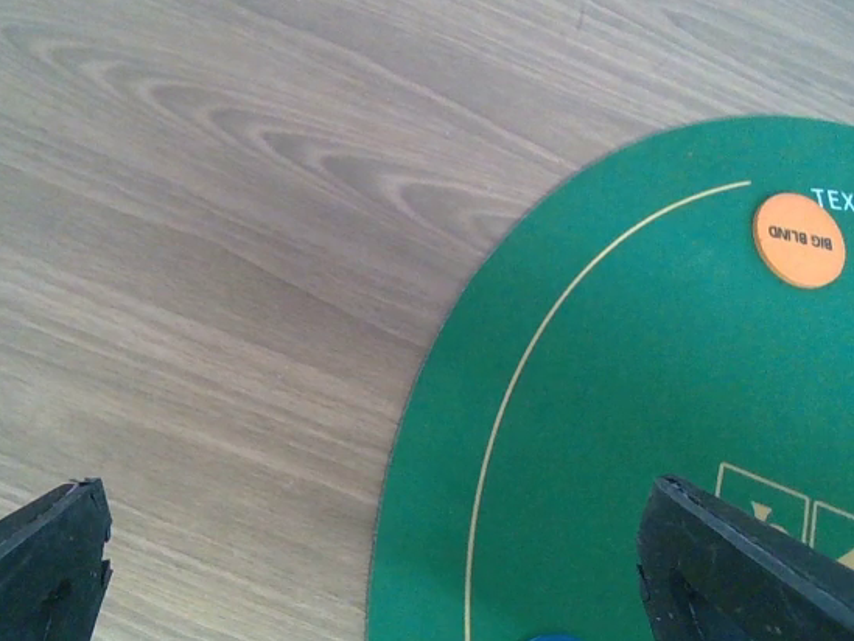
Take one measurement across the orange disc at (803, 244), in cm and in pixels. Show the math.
Physical size ≈ 5.0 cm
Edges: (763, 204), (836, 278)
Apparent size = √((836 - 763)² + (278 - 204)²) = 104 px
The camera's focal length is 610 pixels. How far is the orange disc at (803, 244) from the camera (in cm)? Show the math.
Distance = focal length · physical size / apparent size = 610 · 5.0 / 104 = 29.3 cm
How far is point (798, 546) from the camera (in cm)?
7.2
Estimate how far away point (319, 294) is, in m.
0.25
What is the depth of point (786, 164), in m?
0.31
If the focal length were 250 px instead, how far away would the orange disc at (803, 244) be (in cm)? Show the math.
Distance = focal length · physical size / apparent size = 250 · 5.0 / 104 = 12.0 cm
